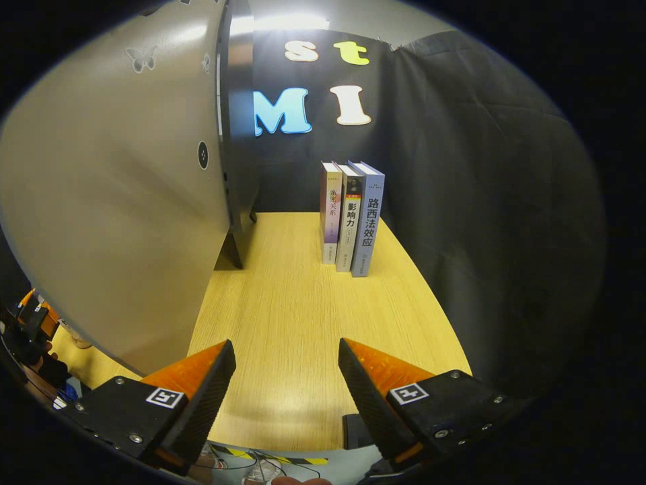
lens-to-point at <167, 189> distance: 14.8 centimetres
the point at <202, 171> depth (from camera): 23.1 centimetres
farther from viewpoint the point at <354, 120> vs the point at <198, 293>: the point at <354, 120>
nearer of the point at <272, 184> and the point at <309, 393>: the point at <309, 393>
